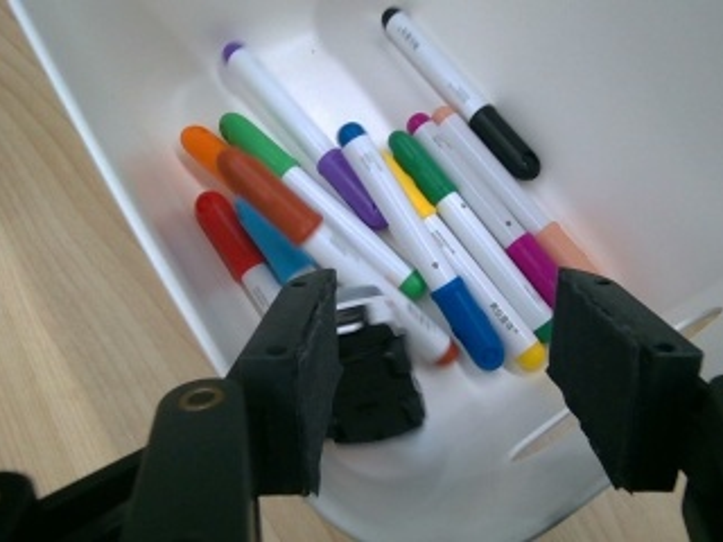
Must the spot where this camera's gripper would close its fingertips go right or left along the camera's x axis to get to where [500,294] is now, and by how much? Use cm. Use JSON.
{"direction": "right", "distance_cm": 5.2}

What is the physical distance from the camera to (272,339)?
0.251ft

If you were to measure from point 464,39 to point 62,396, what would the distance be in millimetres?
269

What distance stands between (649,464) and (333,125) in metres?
0.245

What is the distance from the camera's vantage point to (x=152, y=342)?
0.787 feet

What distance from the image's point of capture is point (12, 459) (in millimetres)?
222

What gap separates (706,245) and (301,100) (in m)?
0.217

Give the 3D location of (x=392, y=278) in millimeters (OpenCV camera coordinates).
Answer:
(15, 4, 238)

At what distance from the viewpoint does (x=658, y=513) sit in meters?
0.222

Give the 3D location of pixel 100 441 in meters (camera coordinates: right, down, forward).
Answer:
(-0.114, 0.075, 0.225)

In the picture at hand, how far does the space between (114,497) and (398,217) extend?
193 millimetres

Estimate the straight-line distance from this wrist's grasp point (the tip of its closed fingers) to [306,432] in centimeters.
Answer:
4.9

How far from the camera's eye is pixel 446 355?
0.770ft

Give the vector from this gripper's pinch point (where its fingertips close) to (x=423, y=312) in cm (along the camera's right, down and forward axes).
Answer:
(1.2, 1.4, 12.7)

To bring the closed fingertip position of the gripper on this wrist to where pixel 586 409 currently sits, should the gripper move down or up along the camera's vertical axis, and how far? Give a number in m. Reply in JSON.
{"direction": "down", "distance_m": 0.017}

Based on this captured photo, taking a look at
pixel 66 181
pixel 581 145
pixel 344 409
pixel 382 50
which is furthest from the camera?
pixel 382 50

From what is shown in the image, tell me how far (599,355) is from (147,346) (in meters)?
0.214

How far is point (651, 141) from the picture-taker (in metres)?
0.203

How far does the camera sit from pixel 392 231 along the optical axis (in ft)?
0.816

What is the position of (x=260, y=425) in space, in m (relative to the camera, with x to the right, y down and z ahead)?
(-0.014, 0.023, 0.073)

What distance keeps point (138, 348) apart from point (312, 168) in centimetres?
12.2

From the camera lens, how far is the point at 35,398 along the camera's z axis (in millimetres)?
230

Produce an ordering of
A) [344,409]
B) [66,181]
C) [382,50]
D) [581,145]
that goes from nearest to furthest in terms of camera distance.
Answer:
1. [344,409]
2. [581,145]
3. [66,181]
4. [382,50]

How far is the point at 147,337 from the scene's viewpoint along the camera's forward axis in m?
0.241

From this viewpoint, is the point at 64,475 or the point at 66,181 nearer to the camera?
the point at 64,475

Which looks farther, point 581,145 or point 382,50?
point 382,50
